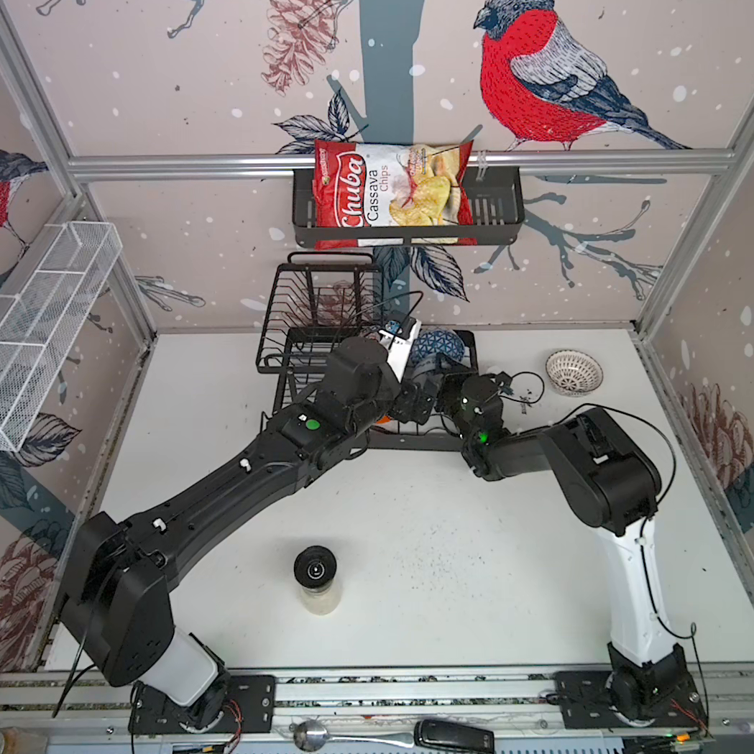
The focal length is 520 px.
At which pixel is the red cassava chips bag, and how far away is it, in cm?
(363, 194), 90.9 cm
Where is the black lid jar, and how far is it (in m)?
(315, 566), 0.761 m
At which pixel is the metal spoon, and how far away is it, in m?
(307, 736), 0.696 m
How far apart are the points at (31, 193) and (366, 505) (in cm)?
78.2
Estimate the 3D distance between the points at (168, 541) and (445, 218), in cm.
68.9
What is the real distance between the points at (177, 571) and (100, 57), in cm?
83.1
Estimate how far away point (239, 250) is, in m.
1.137
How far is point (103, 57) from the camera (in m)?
0.842
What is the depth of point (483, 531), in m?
0.924
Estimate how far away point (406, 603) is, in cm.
84.0
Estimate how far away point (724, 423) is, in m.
1.009
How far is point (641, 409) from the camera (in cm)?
110.3
